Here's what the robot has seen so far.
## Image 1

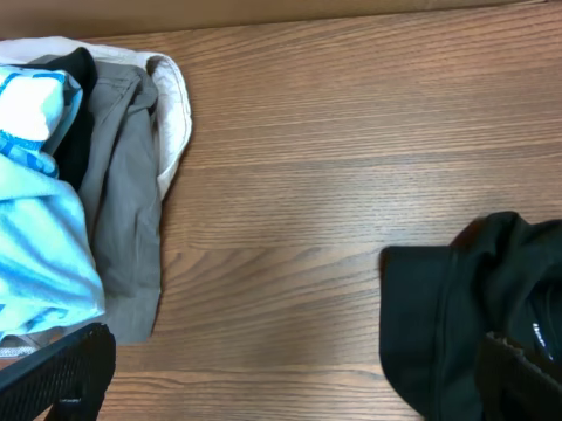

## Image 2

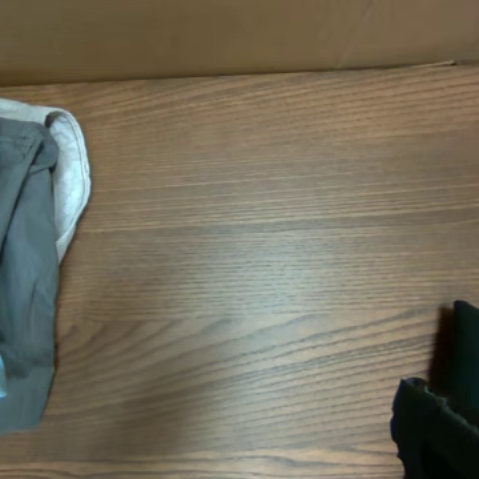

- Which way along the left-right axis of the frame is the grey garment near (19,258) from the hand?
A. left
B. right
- A
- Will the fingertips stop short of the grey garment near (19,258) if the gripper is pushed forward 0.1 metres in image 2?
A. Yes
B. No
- A
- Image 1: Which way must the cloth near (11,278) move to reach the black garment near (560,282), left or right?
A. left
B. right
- B
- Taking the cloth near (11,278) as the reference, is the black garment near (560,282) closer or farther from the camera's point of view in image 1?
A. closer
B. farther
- B
